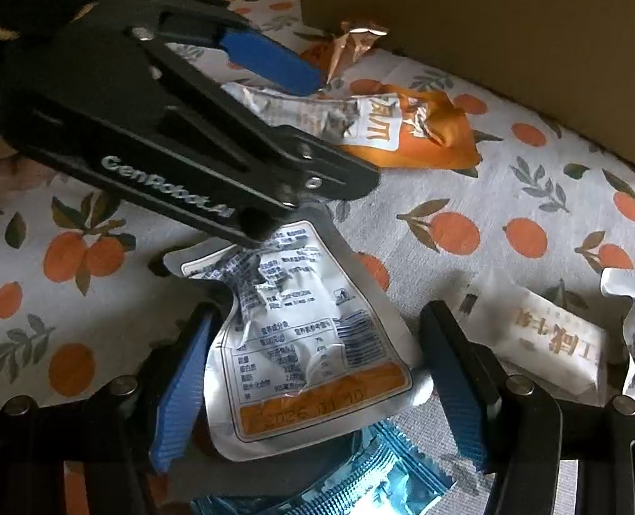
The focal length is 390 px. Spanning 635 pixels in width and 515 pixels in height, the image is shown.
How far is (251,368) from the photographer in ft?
0.351

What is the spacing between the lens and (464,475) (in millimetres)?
97

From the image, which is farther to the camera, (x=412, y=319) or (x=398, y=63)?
(x=398, y=63)

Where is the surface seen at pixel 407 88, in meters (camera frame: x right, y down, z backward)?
(0.053, -0.097, -0.203)

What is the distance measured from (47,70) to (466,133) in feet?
0.533

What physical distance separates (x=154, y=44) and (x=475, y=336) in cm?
13.3

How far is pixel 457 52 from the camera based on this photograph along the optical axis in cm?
19.9

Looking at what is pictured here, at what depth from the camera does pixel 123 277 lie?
0.137m

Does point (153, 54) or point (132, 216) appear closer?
point (153, 54)

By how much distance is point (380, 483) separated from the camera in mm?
88

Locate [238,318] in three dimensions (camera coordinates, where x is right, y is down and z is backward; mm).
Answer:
(-24, 19, -114)

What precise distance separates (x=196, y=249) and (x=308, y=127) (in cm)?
7.4

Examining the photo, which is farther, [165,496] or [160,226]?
[160,226]

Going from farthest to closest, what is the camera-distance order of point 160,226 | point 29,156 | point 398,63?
point 398,63 > point 160,226 > point 29,156

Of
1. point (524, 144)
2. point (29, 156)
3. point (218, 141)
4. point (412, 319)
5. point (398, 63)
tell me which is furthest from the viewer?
point (398, 63)

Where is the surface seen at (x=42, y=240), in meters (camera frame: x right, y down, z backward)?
(-0.128, -0.004, -0.146)

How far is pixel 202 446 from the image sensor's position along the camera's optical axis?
10.3 centimetres

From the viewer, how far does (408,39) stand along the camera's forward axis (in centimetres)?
21.3

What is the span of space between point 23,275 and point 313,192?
13.4 cm

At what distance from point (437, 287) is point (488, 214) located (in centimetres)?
4.5

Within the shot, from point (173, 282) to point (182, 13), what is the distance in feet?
0.341

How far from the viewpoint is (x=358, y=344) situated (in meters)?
0.112

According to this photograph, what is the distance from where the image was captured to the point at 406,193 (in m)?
0.159
